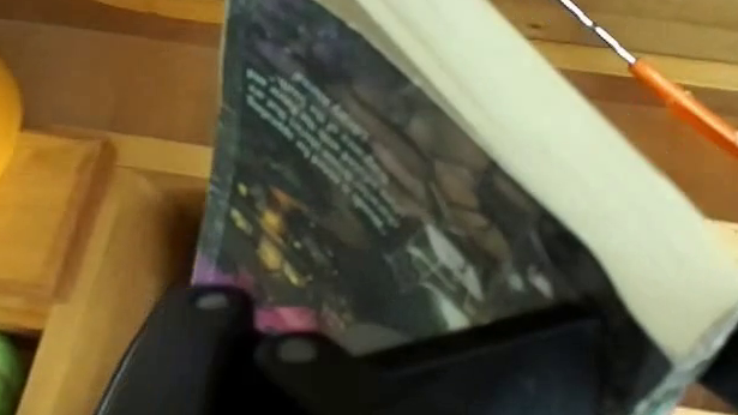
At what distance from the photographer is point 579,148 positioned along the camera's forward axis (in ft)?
0.484

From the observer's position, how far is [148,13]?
61.3cm

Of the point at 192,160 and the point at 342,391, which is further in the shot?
the point at 192,160

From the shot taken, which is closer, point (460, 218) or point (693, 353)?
point (693, 353)

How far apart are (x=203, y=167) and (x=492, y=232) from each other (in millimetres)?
318

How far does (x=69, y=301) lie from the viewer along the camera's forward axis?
0.440 meters

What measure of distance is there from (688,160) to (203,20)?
0.335 metres

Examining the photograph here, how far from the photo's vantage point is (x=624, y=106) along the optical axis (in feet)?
1.884

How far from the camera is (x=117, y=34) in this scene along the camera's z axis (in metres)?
0.655

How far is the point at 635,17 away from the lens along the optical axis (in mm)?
512

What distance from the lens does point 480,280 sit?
0.157 metres

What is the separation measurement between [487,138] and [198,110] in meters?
0.497

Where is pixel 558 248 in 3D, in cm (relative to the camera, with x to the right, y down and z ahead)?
(3.1, 0.7, 14.2)

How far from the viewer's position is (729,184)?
1.799 ft

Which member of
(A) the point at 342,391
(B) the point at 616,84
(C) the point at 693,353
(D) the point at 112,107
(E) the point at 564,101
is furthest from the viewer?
(D) the point at 112,107

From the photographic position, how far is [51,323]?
17.22 inches

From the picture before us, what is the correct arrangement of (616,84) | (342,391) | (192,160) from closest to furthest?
1. (342,391)
2. (192,160)
3. (616,84)

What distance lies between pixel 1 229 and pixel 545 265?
1.167 ft

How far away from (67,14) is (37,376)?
1.018ft

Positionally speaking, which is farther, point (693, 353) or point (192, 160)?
point (192, 160)

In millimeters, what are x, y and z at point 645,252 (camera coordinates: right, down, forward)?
(44, 7, 138)

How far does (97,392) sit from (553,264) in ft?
1.224

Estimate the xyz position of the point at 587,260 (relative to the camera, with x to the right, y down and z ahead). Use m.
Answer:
(0.035, 0.009, 0.139)
